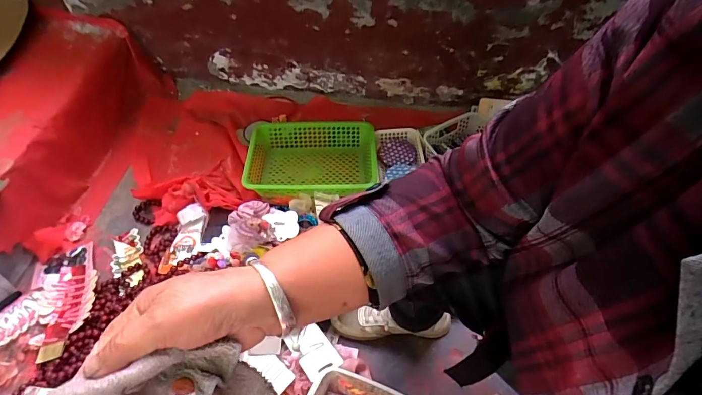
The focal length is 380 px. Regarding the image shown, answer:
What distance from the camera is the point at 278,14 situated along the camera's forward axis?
41.20 inches

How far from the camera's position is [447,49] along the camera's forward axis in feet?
3.32

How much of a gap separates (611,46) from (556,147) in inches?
2.43

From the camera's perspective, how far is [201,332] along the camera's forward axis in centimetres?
24.9

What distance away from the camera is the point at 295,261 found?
282 millimetres

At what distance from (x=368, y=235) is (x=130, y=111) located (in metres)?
1.14

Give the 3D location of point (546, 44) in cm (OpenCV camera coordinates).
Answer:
(48.2, -37.8, 94.8)

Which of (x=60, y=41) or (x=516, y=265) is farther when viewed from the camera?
(x=60, y=41)

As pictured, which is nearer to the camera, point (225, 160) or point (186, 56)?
point (225, 160)

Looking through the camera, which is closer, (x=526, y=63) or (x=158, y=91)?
(x=526, y=63)

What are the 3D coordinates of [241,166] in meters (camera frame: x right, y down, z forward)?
(-0.304, -0.086, 1.070)

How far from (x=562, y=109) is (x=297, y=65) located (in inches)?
40.98

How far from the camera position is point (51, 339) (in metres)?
0.77

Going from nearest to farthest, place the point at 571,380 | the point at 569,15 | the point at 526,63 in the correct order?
the point at 571,380 < the point at 569,15 < the point at 526,63

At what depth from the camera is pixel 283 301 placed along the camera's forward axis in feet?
0.88

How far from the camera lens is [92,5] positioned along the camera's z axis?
45.49 inches

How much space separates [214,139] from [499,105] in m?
0.81

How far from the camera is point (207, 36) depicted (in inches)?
45.25

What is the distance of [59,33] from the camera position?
118.9 centimetres

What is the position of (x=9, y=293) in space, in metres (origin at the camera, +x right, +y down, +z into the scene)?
(-0.762, 0.215, 0.856)

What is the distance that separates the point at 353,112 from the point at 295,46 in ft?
0.84

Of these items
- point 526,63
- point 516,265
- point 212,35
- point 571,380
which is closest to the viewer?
point 571,380

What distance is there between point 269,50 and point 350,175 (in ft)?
1.54
